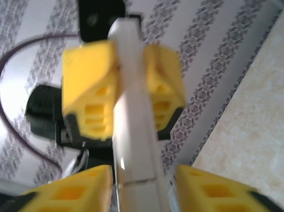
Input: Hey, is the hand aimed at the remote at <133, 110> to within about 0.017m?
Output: No
